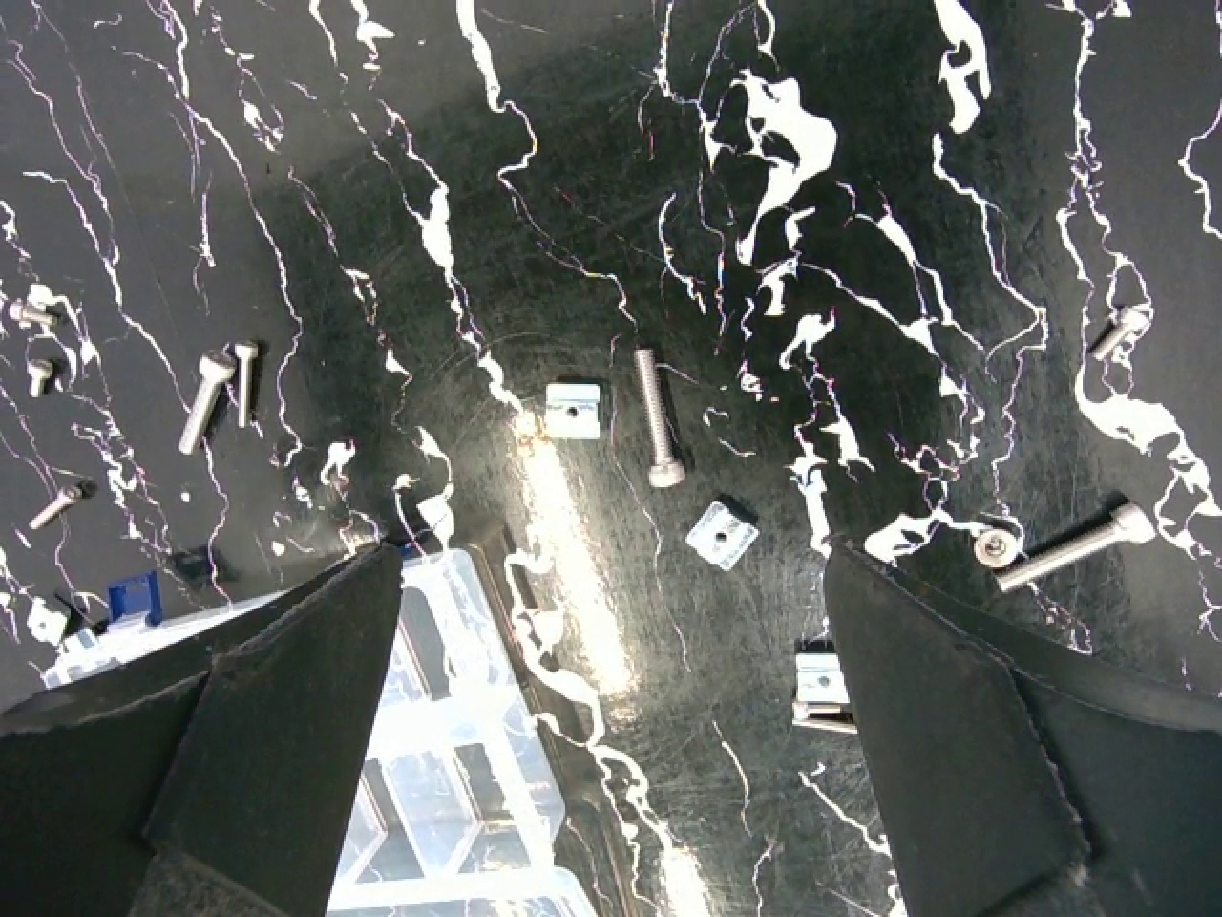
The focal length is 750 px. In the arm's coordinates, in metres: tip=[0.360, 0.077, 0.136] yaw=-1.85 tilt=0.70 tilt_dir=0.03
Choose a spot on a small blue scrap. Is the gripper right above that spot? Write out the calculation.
Small blue scrap: pixel (132, 598)
Where the gripper would land: (700, 449)
Error right in the picture ≈ -0.246 m
Error up in the picture ≈ -0.073 m
Picture right, in the arm's axes = (cos(yaw), sin(yaw)) = (cos(-1.85), sin(-1.85)) = (-0.276, -0.961)
Picture up, in the arm's axes = (-sin(yaw), cos(yaw)) = (0.961, -0.276)
Move = error right × picture right + error up × picture up = -0.246 × (-0.276, -0.961) + (-0.073) × (0.961, -0.276) = (-0.002, 0.257) m
New position = tip + move = (0.360, 0.077) + (-0.002, 0.257) = (0.358, 0.334) m
Distance to move = √((-0.002)² + 0.257²) = 0.257 m
Lined up (within 0.02 m)? 0.257 ≥ 0.02, so no
